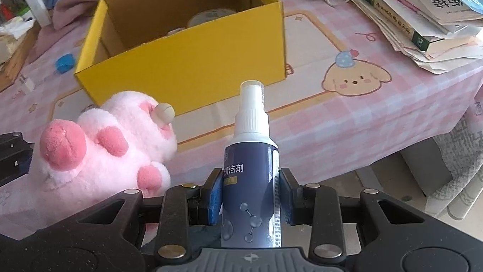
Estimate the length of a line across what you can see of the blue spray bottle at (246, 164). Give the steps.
True size ≈ 2.9 cm
Endpoints: (223, 164), (279, 164)
Size in pixels = 279 - 223 = 56 px
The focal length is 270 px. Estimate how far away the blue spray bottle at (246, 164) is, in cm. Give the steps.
Depth = focal length * true size / size in pixels = 270 * 2.9 / 56 = 14.0 cm
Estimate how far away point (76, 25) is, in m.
0.598
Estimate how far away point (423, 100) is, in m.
0.327
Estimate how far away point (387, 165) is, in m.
0.991
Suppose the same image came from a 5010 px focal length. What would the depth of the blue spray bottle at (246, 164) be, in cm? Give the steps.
Depth = focal length * true size / size in pixels = 5010 * 2.9 / 56 = 259.4 cm
